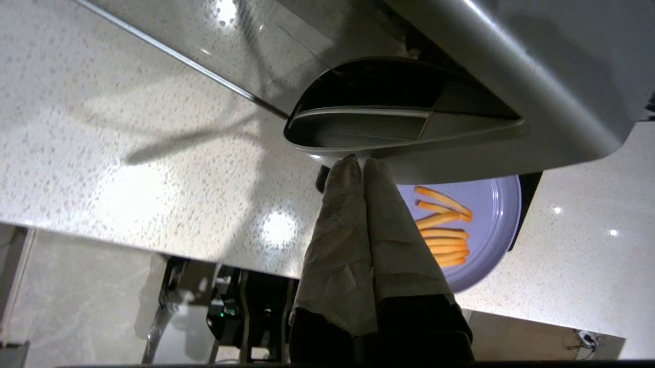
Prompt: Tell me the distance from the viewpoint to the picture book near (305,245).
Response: not in the image

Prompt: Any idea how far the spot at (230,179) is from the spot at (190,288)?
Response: 28.1 inches

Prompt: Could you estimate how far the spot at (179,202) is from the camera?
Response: 12.6 inches

